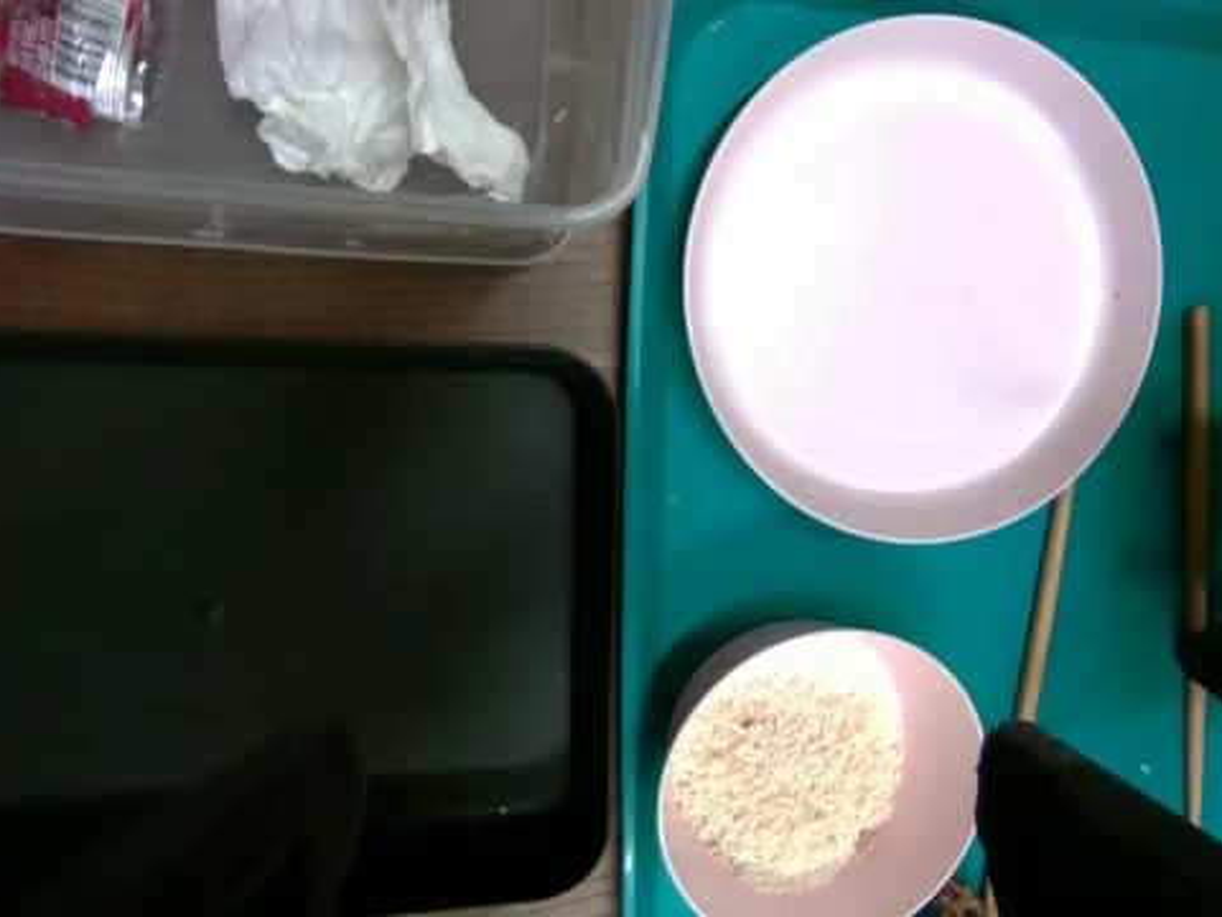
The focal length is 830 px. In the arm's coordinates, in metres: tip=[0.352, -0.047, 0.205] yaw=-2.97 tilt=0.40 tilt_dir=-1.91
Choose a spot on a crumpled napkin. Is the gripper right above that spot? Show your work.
Crumpled napkin: pixel (367, 100)
Going straight down, the gripper lands at: (554, 493)
Error right in the image ≈ -0.056 m
Error up in the image ≈ 0.122 m
Image right, in the arm's axes = (cos(yaw), sin(yaw)) = (cos(-2.97), sin(-2.97)) = (-0.985, -0.171)
Image up, in the arm's axes = (-sin(yaw), cos(yaw)) = (0.171, -0.985)
Move = error right × image right + error up × image up = -0.056 × (-0.985, -0.171) + 0.122 × (0.171, -0.985) = (0.076, -0.111) m
New position = tip + move = (0.352, -0.047) + (0.076, -0.111) = (0.428, -0.158) m
Length of the move = √(0.076² + (-0.111)²) = 0.135 m
Lined up (within 0.02 m)? 0.135 ≥ 0.02, so no
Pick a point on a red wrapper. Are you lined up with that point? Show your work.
Red wrapper: pixel (16, 47)
Going straight down, the gripper lands at: (554, 493)
Error right in the image ≈ -0.148 m
Error up in the image ≈ 0.130 m
Image right, in the arm's axes = (cos(yaw), sin(yaw)) = (cos(-2.97), sin(-2.97)) = (-0.985, -0.171)
Image up, in the arm's axes = (-sin(yaw), cos(yaw)) = (0.171, -0.985)
Move = error right × image right + error up × image up = -0.148 × (-0.985, -0.171) + 0.130 × (0.171, -0.985) = (0.168, -0.103) m
New position = tip + move = (0.352, -0.047) + (0.168, -0.103) = (0.520, -0.150) m
Length of the move = √(0.168² + (-0.103)²) = 0.197 m
Lined up (within 0.02 m)? 0.197 ≥ 0.02, so no
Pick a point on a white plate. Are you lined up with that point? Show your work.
White plate: pixel (922, 276)
Going straight down, the gripper lands at: (554, 493)
Error right in the image ≈ 0.139 m
Error up in the image ≈ 0.081 m
Image right, in the arm's axes = (cos(yaw), sin(yaw)) = (cos(-2.97), sin(-2.97)) = (-0.985, -0.171)
Image up, in the arm's axes = (-sin(yaw), cos(yaw)) = (0.171, -0.985)
Move = error right × image right + error up × image up = 0.139 × (-0.985, -0.171) + 0.081 × (0.171, -0.985) = (-0.123, -0.104) m
New position = tip + move = (0.352, -0.047) + (-0.123, -0.104) = (0.229, -0.151) m
Length of the move = √((-0.123)² + (-0.104)²) = 0.161 m
Lined up (within 0.02 m)? 0.161 ≥ 0.02, so no
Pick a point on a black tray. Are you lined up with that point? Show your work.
Black tray: pixel (215, 612)
Going straight down, the gripper lands at: (554, 493)
Error right in the image ≈ -0.116 m
Error up in the image ≈ -0.040 m
Image right, in the arm's axes = (cos(yaw), sin(yaw)) = (cos(-2.97), sin(-2.97)) = (-0.985, -0.171)
Image up, in the arm's axes = (-sin(yaw), cos(yaw)) = (0.171, -0.985)
Move = error right × image right + error up × image up = -0.116 × (-0.985, -0.171) + (-0.040) × (0.171, -0.985) = (0.107, 0.059) m
New position = tip + move = (0.352, -0.047) + (0.107, 0.059) = (0.459, 0.012) m
Length of the move = √(0.107² + 0.059²) = 0.122 m
Lined up (within 0.02 m)? 0.122 ≥ 0.02, so no
